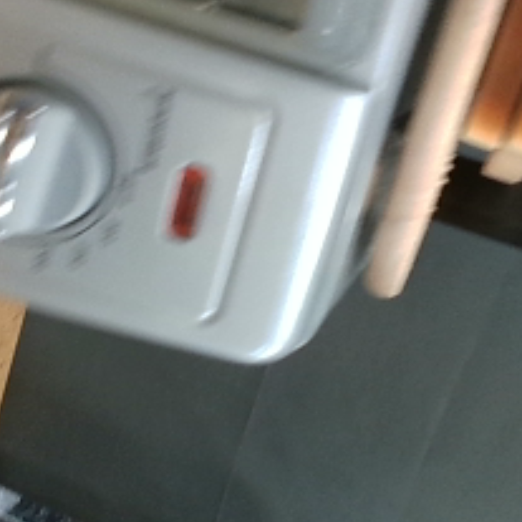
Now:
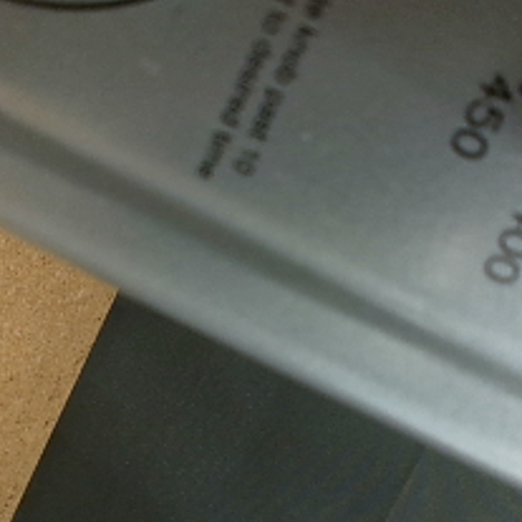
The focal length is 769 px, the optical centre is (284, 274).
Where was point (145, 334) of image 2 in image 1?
hidden
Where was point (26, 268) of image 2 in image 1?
out of view
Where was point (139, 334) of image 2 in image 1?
hidden
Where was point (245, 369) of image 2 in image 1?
hidden
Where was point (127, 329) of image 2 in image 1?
hidden
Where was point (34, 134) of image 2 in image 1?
out of view
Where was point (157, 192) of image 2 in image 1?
out of view
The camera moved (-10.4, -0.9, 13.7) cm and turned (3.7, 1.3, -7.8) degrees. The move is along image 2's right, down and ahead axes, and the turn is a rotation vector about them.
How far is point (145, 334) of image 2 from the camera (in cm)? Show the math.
Same point in image 1: hidden, so can't triangulate
Depth by eye: about 44.7 cm
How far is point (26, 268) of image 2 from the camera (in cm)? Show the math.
Same point in image 1: out of view, so can't triangulate
Depth by eye: about 34.0 cm
